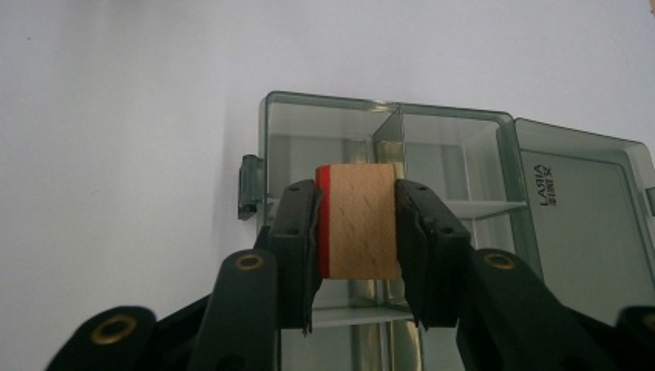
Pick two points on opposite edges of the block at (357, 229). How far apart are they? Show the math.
Physical span ≈ 2.9 cm
Edge pixels: (355, 163), (359, 278)
Span in pixels = √((359 − 355)² + (278 − 163)²) = 115 px
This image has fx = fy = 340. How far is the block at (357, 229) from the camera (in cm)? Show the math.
Depth = focal length × physical span / span in pixels = 340 × 2.9 / 115 = 8.6 cm
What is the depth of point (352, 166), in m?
0.089
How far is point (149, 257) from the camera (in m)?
0.159
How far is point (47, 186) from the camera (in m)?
0.156
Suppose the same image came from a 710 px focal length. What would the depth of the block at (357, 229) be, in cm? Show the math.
Depth = focal length × physical span / span in pixels = 710 × 2.9 / 115 = 17.9 cm
